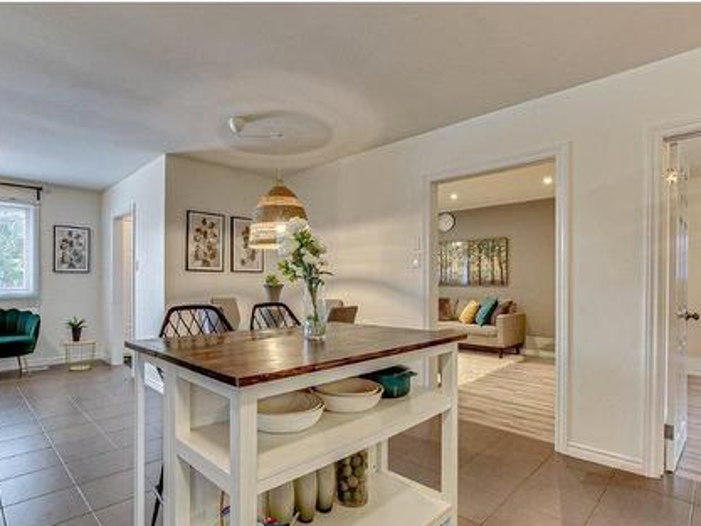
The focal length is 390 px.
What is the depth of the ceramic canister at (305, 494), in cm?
152.9
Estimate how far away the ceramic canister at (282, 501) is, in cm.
144.7
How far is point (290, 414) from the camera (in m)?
1.377
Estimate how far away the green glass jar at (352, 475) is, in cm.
165.7
